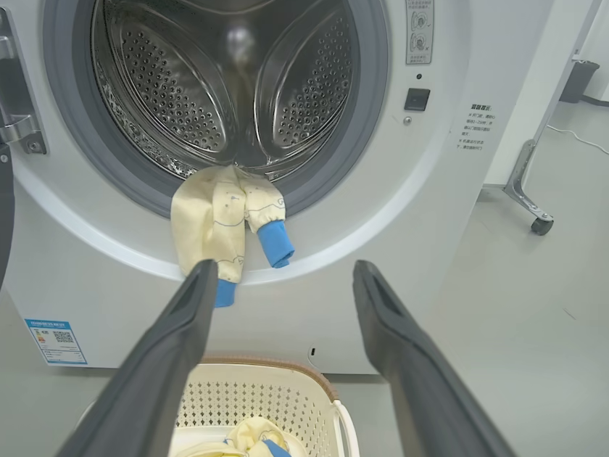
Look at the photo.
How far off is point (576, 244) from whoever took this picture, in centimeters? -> 107.2 centimeters
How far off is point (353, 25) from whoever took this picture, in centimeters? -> 32.5 centimeters
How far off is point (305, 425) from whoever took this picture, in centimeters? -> 50.6 centimeters
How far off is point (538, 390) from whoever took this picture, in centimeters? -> 65.8 centimeters
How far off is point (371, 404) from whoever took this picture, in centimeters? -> 60.5 centimeters
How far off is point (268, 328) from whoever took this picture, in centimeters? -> 54.0 centimeters
